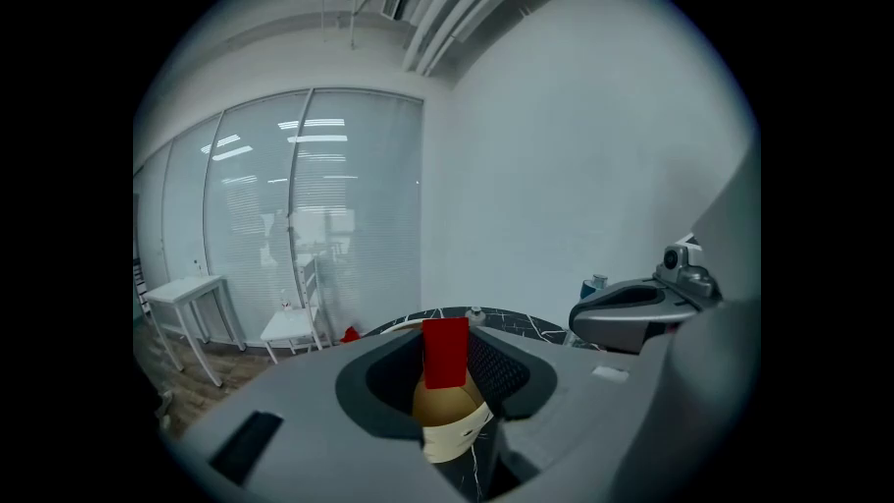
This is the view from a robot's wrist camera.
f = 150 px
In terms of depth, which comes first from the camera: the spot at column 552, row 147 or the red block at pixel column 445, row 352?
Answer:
Pretty sure it's the red block at pixel column 445, row 352.
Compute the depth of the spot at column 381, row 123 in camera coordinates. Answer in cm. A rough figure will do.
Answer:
That's 97 cm.
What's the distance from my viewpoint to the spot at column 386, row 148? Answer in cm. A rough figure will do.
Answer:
Approximately 105 cm.
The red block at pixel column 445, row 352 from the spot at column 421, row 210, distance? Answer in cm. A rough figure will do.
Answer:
I'd say 129 cm.
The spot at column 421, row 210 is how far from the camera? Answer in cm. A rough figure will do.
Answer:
Its depth is about 129 cm.
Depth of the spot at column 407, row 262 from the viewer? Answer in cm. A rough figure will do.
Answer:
Looks like 129 cm.
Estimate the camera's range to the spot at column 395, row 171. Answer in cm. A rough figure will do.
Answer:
112 cm.
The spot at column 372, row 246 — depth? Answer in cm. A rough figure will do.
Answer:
Depth: 114 cm.
